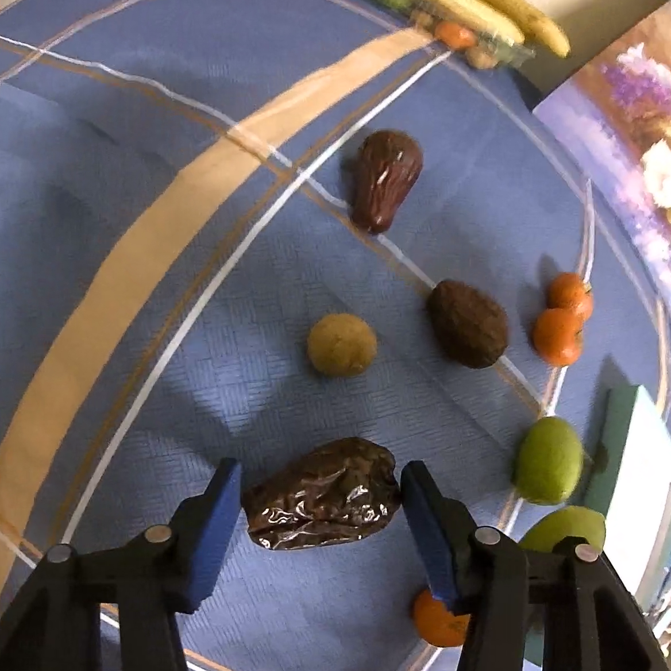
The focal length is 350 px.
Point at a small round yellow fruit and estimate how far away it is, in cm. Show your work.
Pixel: (342, 346)
Edges: (305, 345), (377, 345)
Size in the image = 377 - 305 = 72 px
Real size ~ 2.7 cm
Distance from the camera = focal length * real size / size in the image = 350 * 2.7 / 72 = 13.1 cm
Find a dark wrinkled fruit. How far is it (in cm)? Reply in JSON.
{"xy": [320, 505], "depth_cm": 10.7}
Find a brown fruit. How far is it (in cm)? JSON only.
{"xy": [468, 324], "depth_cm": 14.5}
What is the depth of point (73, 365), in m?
0.11
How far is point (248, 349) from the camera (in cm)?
13.4
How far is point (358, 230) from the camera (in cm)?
15.5
